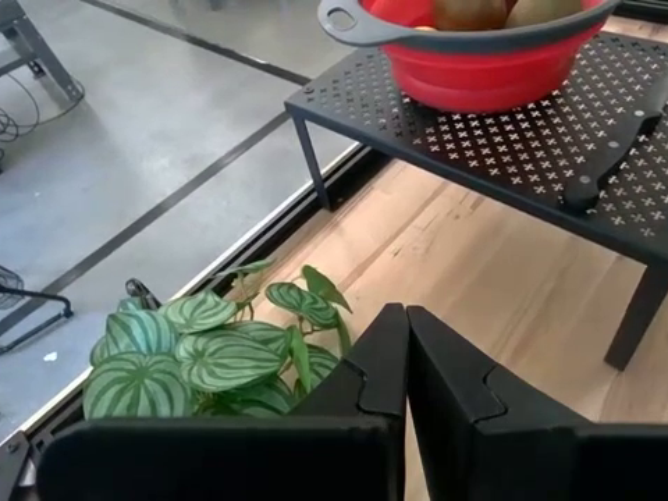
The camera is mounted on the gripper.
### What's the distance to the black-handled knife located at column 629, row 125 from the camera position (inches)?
About 11.1 in.

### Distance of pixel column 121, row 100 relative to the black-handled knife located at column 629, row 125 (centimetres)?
Estimated: 288.8 cm.

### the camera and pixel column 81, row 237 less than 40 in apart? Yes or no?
No

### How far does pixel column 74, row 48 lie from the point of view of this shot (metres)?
Roughly 3.250 m.

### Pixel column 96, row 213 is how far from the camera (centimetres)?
203.2 cm, roughly.

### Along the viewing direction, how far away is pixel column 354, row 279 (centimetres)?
Estimated at 42.9 cm.

